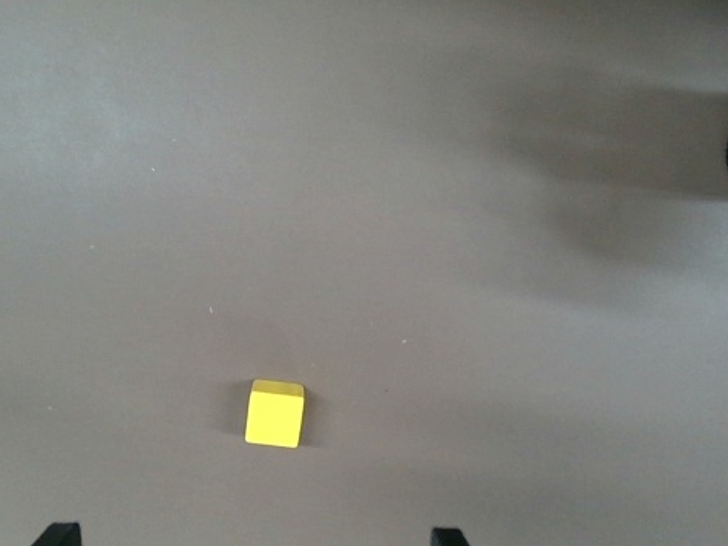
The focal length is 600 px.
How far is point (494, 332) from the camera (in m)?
0.574
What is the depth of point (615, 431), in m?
0.588
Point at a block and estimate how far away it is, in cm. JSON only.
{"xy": [275, 416], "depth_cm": 54.4}
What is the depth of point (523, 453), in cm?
59.4
